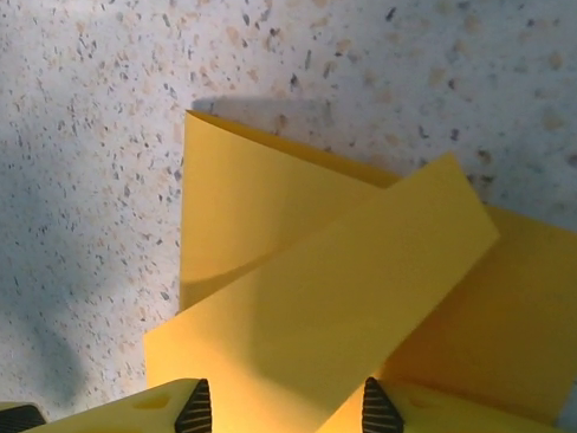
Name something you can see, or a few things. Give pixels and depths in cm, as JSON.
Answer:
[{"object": "speckled table", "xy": [32, 97], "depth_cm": 17.9}]

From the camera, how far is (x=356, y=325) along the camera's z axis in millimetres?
82

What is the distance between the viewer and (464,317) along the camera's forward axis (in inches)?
3.07

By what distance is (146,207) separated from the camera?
141 millimetres

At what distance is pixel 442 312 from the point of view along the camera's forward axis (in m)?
0.080

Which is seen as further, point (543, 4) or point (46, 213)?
point (46, 213)

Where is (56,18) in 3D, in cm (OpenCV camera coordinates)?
(-7.8, -6.6, 15.4)

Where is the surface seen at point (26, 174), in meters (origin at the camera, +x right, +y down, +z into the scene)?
(-0.115, -0.018, 0.200)

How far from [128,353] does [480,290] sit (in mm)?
136

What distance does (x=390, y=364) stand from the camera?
89mm

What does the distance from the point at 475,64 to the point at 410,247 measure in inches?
1.16

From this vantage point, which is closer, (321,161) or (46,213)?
(321,161)

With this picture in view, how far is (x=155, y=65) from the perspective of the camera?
123mm

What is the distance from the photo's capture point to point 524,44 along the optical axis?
6.6 cm

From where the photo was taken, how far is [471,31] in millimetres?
70

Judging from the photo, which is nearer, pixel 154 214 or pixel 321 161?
pixel 321 161

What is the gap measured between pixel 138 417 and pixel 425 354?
51mm
